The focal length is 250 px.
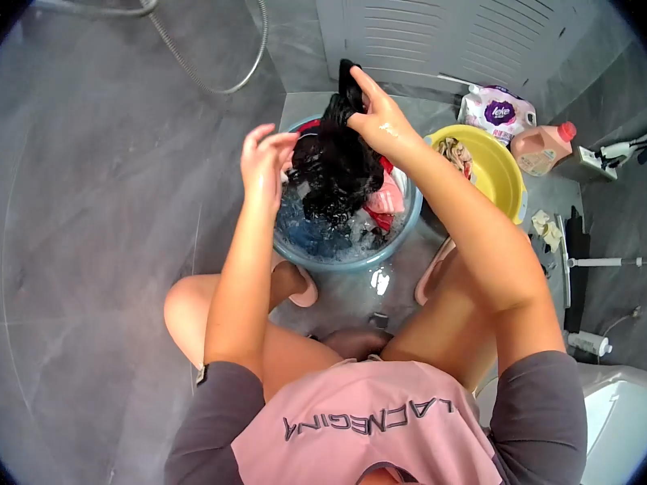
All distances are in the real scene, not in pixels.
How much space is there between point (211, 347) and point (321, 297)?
502mm

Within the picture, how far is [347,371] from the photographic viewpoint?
0.323 meters

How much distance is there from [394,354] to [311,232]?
37.7 cm

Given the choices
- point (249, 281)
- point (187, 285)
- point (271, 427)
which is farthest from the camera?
point (187, 285)

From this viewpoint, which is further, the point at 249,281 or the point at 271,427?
the point at 249,281

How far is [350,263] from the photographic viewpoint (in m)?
0.641

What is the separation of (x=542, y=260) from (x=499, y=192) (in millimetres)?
306

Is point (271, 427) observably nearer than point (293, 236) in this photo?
Yes

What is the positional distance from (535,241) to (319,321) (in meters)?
0.864

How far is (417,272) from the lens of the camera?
0.743 metres

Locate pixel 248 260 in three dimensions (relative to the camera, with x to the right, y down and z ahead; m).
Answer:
(-0.104, 0.024, 0.335)

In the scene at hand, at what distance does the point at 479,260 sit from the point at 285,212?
531mm

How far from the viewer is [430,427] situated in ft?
0.569

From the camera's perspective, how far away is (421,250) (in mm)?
749

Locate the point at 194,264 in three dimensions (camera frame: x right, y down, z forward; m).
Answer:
(-0.267, 0.043, 0.466)

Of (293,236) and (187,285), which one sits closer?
(187,285)

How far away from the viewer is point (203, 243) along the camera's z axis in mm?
499

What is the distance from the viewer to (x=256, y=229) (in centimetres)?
34.0

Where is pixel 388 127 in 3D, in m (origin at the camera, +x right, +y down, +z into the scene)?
(0.071, -0.126, 0.246)

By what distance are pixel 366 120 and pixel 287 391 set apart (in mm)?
335

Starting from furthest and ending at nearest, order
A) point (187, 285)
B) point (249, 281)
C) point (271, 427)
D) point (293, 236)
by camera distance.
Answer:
point (293, 236)
point (187, 285)
point (249, 281)
point (271, 427)

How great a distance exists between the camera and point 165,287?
377 mm

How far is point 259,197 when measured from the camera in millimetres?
343
